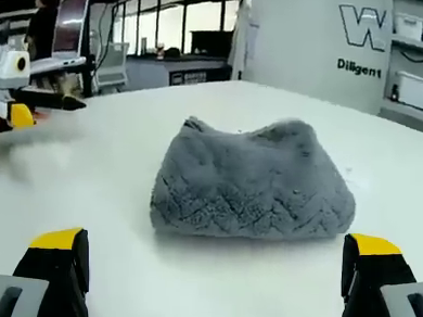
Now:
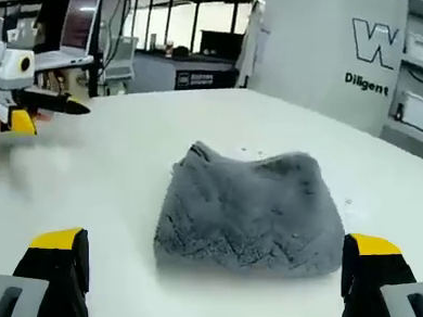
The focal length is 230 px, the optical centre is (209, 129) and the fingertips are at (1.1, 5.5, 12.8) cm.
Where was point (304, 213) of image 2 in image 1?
[303, 172]
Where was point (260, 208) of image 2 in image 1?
[258, 171]
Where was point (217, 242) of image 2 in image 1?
[214, 201]
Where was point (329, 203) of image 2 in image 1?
[328, 163]
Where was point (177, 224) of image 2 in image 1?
[172, 186]
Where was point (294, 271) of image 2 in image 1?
[299, 233]
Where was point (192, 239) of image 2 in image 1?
[188, 199]
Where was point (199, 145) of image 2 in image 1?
[193, 120]
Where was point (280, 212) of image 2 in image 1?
[278, 171]
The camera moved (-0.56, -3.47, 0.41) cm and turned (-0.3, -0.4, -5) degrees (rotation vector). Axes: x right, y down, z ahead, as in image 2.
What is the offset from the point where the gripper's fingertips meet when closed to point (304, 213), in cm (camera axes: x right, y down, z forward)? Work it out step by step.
Same point in image 1: (303, 172)
Lens distortion: too large to triangulate
Estimated depth ≈ 19.8 cm
Right of the camera ≈ 9.1 cm
Down from the camera ≈ 8.1 cm
Offset = (right, down, depth) − fingertips = (9.1, 8.1, 19.8) − (1.1, 5.5, 12.8) = (8.0, 2.6, 7.0) cm
Would the fingertips close on that exact spot? no
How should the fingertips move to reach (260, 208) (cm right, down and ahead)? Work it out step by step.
Same point in image 1: (258, 171)
Lens distortion: too large to triangulate
Estimated depth ≈ 20.3 cm
Right of the camera ≈ 4.8 cm
Down from the camera ≈ 7.4 cm
Offset = (right, down, depth) − fingertips = (4.8, 7.4, 20.3) − (1.1, 5.5, 12.8) = (3.7, 1.9, 7.5) cm
Would the fingertips close on that exact spot? no
